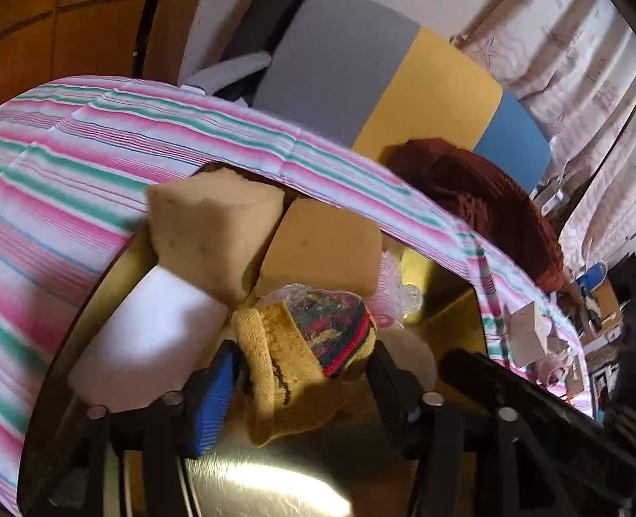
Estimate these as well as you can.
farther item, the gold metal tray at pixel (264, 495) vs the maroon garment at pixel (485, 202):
The maroon garment.
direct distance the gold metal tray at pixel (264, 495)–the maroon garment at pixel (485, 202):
34.2 in.
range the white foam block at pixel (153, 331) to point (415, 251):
8.3 in.
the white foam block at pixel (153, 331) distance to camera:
5.0 in.
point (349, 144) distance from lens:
34.3 in.
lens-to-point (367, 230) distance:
7.9 in.
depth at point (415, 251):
9.1 in.
